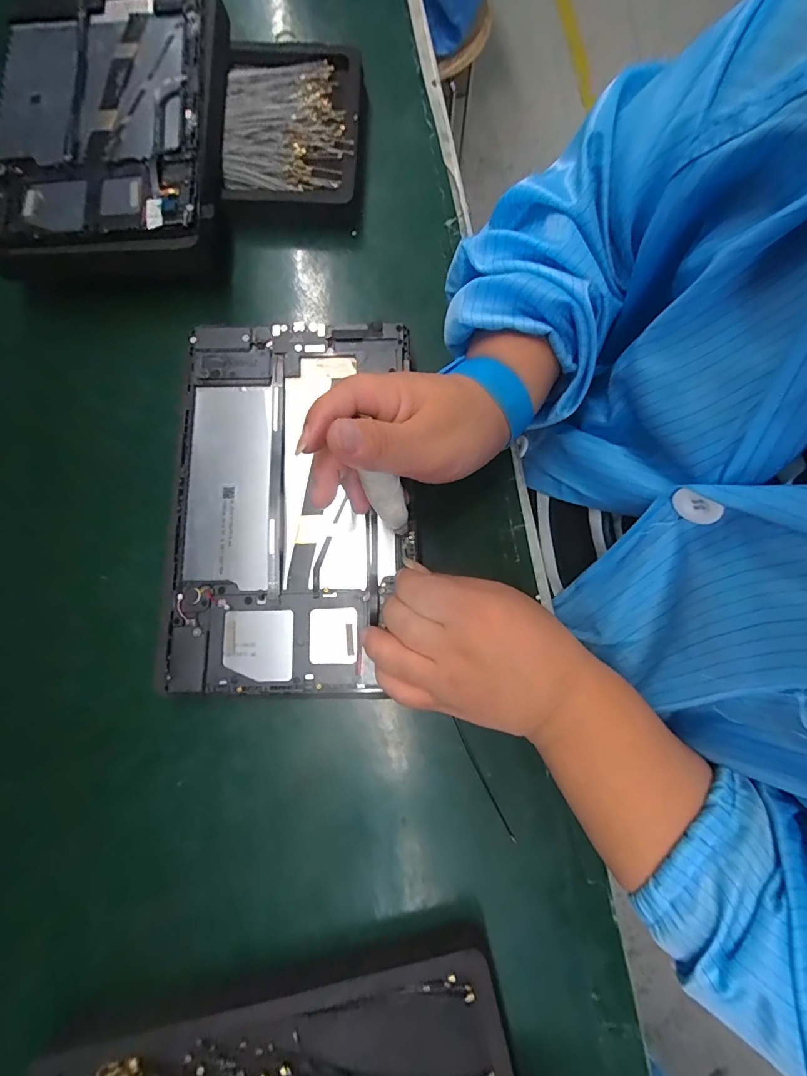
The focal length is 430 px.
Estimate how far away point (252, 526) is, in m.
0.269
